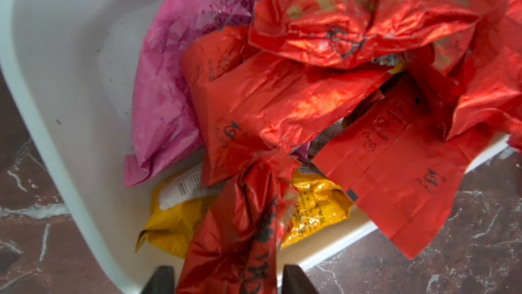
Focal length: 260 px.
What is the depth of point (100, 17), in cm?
13.7
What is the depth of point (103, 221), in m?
0.104
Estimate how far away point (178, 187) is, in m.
0.118
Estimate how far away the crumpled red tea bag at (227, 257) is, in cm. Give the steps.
Physical span ≈ 3.0 cm
Edges: (188, 251), (275, 266)
Apparent span = √((275 - 188)² + (266 - 251)²) = 88 px
Distance from the camera = focal length × physical span / apparent span = 260 × 3.0 / 88 = 8.9 cm
